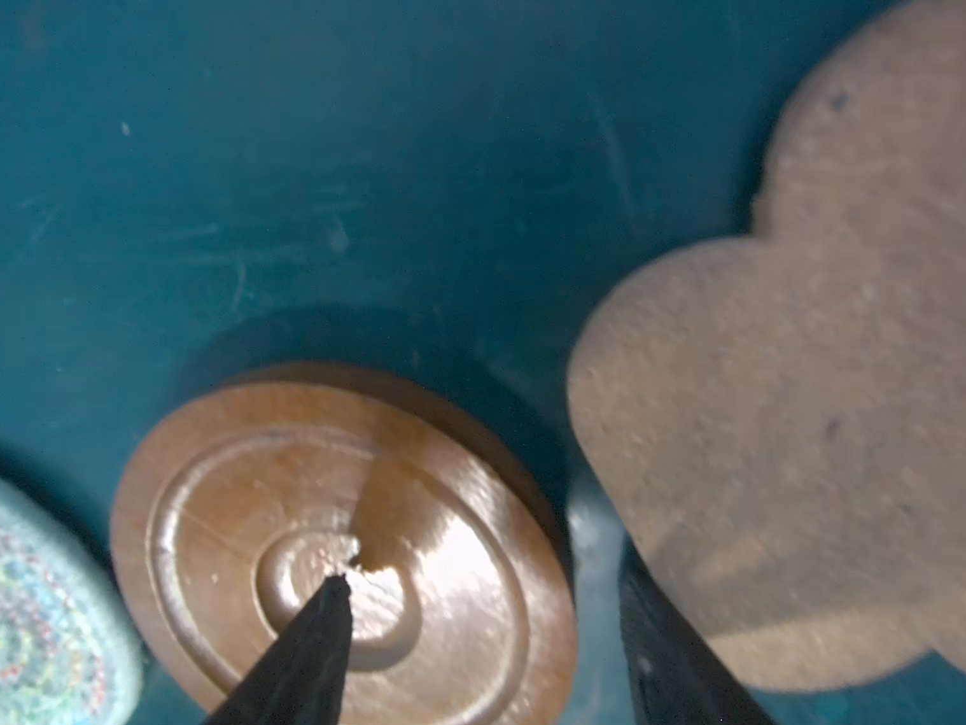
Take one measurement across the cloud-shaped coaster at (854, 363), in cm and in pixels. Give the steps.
Real size: about 11.1 cm
Opposite edges: (825, 60), (825, 689)
Size in the image = 689 - 60 = 629 px
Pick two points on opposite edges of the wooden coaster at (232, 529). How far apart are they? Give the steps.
Real size: about 10.7 cm
Opposite edges: (123, 483), (574, 672)
Size in the image = sqrt((574 - 123)^2 + (672 - 483)^2) = 489 px
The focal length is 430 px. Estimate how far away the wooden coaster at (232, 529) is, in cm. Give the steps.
Distance = focal length * real size / size in the image = 430 * 10.7 / 489 = 9.4 cm
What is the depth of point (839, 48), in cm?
6.2
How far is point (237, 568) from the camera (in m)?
0.099
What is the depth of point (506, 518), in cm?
8.4
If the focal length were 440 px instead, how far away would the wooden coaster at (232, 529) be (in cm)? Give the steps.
Distance = focal length * real size / size in the image = 440 * 10.7 / 489 = 9.6 cm
